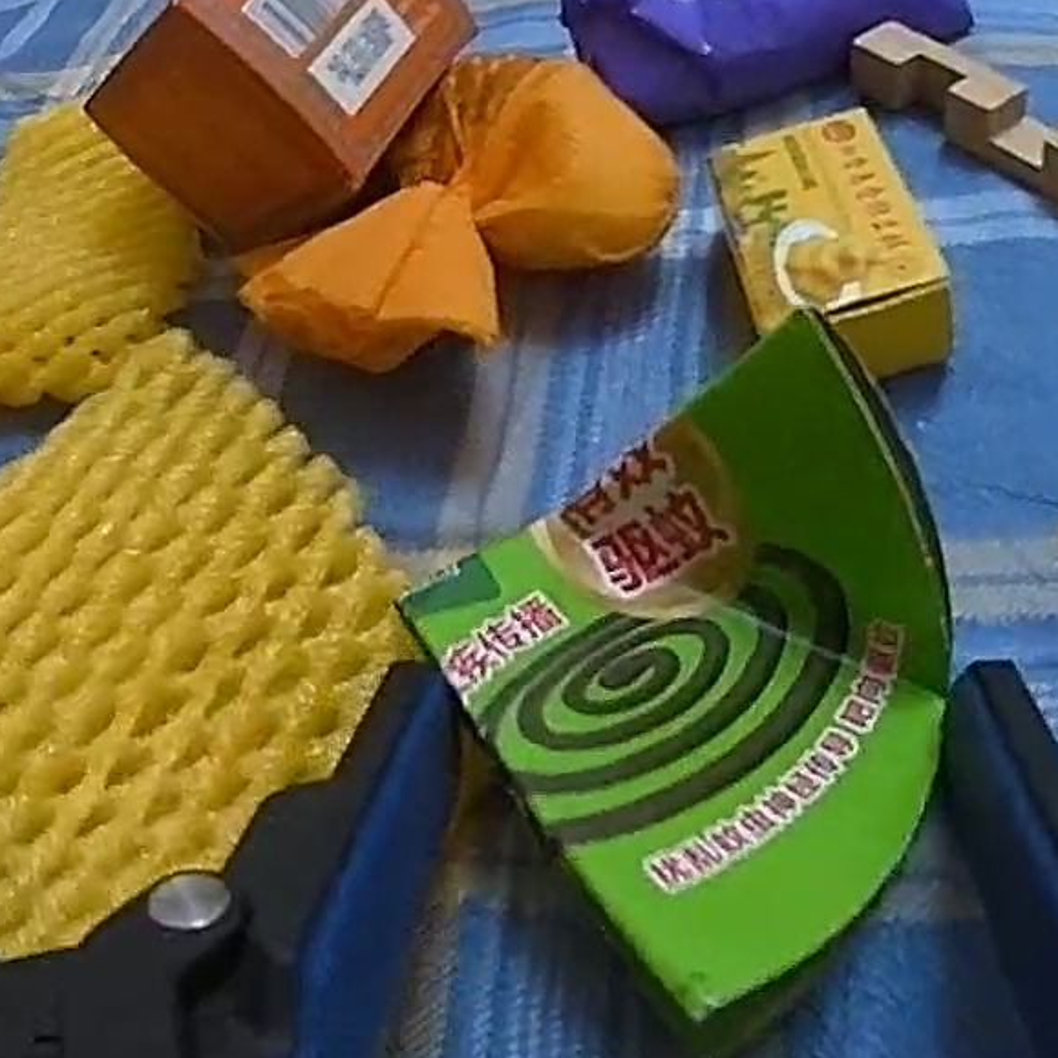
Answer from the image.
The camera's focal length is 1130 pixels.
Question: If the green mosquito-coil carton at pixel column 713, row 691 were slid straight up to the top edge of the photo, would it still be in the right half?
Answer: yes

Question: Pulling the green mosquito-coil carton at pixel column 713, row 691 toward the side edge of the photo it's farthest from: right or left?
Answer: left

